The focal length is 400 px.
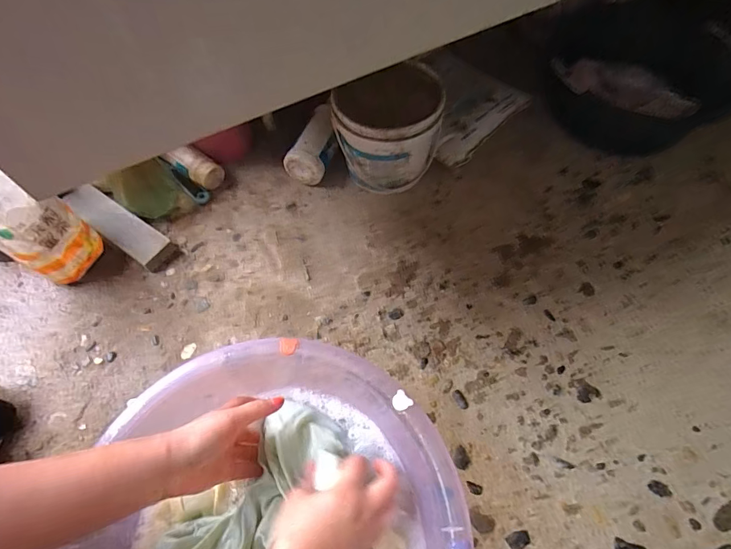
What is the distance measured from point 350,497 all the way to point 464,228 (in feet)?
1.41

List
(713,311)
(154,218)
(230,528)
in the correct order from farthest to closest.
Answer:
(154,218) → (713,311) → (230,528)

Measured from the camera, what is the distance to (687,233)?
2.077 ft

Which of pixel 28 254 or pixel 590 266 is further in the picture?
pixel 590 266

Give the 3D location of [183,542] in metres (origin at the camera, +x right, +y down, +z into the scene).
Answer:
(-0.165, 0.242, 0.366)

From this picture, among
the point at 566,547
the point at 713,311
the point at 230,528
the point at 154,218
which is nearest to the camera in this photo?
the point at 230,528

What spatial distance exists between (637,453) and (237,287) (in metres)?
0.56

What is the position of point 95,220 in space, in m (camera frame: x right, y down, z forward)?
(-0.417, -0.084, 0.625)

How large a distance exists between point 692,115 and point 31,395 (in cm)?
108.9

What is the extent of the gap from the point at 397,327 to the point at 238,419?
26.4cm

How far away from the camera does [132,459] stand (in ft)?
1.04

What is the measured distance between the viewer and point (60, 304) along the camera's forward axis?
0.59m

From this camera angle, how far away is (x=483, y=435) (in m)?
0.50

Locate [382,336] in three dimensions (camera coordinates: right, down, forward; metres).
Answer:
(0.024, 0.088, 0.569)

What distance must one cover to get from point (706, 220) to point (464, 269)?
39.9 centimetres

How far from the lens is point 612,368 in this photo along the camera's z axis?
0.53 meters

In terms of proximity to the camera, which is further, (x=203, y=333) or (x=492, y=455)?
(x=203, y=333)

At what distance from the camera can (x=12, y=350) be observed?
1.829 feet

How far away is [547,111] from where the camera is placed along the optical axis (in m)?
0.71

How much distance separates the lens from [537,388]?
1.727ft

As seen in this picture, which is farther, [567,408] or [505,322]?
[505,322]

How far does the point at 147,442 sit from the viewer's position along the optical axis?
33.1cm

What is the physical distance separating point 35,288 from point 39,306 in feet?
0.11
